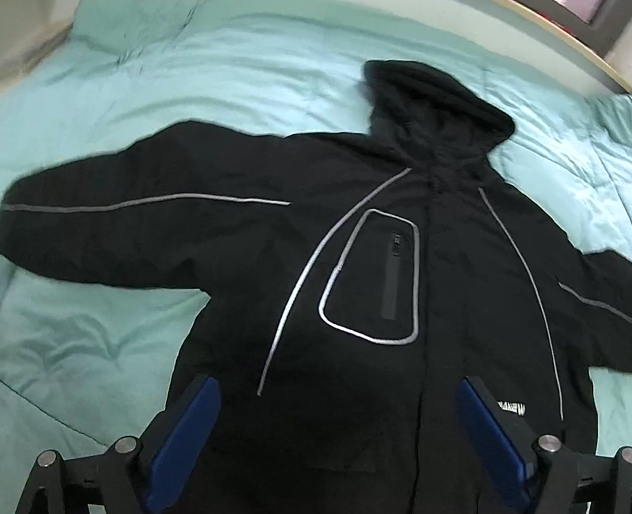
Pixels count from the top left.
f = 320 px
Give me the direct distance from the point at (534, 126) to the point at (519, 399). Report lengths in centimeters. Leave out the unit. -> 61.4
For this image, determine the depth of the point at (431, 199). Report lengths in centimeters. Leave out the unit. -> 41.6
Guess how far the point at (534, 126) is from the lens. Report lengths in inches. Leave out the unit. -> 22.6
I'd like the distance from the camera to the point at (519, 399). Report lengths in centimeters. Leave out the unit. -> 29.1
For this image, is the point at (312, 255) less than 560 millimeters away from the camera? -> Yes.
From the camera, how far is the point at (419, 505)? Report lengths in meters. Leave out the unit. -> 0.227
